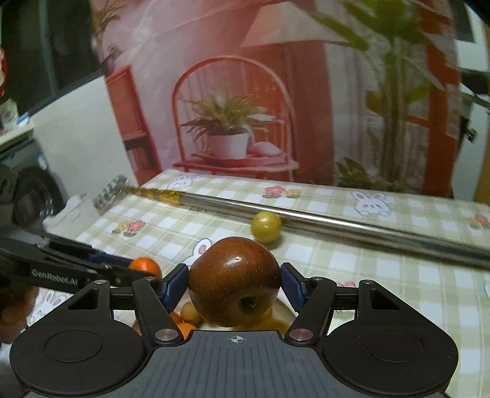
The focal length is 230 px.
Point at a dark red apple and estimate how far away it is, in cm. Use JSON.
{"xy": [234, 281], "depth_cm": 11.9}
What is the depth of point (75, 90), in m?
1.039
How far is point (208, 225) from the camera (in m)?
0.420
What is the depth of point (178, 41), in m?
0.560
